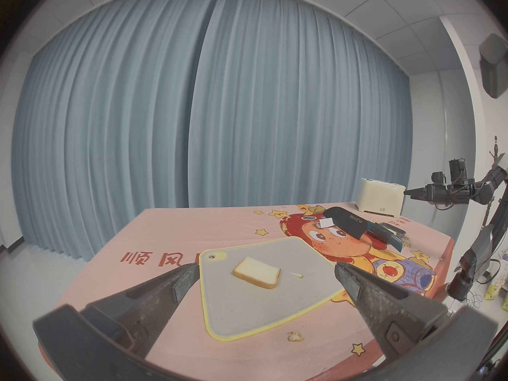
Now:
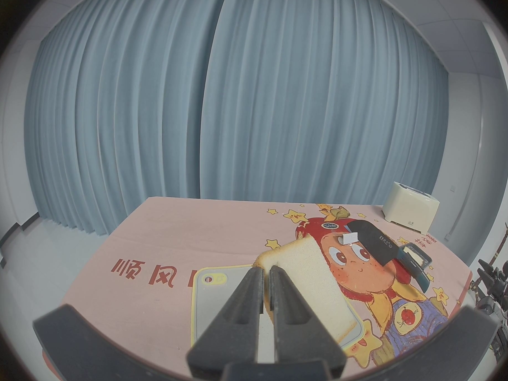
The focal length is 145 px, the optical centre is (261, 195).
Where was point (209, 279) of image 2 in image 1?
[212, 256]
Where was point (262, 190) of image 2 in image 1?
[247, 204]
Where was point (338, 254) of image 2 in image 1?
[317, 234]
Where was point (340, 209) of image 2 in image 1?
[317, 207]
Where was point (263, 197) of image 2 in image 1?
hidden
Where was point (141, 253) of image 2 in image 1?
[148, 246]
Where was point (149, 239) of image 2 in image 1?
[153, 236]
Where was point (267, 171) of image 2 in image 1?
[250, 186]
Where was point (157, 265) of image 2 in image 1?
[164, 253]
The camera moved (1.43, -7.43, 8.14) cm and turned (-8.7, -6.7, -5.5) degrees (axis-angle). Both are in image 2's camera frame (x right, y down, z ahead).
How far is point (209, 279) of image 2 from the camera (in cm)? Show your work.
In image 1: (212, 256)
Lens distortion: too large to triangulate
Estimated depth ≈ 23.0 cm
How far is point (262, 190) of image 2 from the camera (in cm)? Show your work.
In image 1: (247, 204)
Lens distortion: small
With the camera's turn undone = (247, 204) rotated by (8.7, 6.7, 5.5) degrees = (264, 181)
Shift in y = 181 - 190 = -9 px, too small to triangulate
Estimated depth ≈ 107.3 cm
